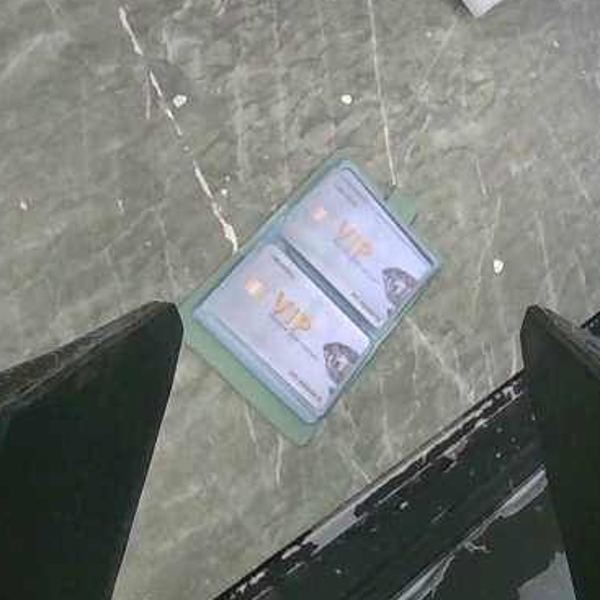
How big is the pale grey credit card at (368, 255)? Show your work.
Actual size ~ 9.2 cm
Edges: (307, 194), (411, 298)
Apparent size = sqrt((411 - 307)**2 + (298 - 194)**2) = 147 px
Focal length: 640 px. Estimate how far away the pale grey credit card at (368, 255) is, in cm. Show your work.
Distance = focal length * actual size / apparent size = 640 * 9.2 / 147 = 40.1 cm
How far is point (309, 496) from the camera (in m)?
0.362
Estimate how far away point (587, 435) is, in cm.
8.7
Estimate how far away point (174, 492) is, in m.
0.329
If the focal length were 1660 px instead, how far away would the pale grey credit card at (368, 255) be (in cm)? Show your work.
Distance = focal length * actual size / apparent size = 1660 * 9.2 / 147 = 103.9 cm
